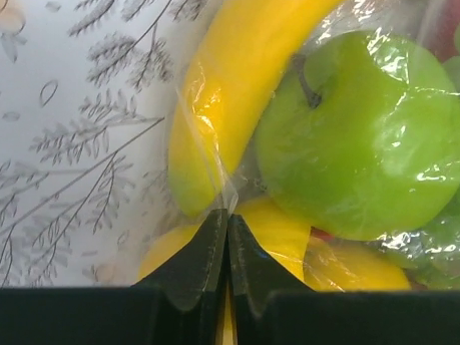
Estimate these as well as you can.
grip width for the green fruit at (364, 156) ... 7.7 centimetres
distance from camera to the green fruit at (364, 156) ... 13.7 centimetres
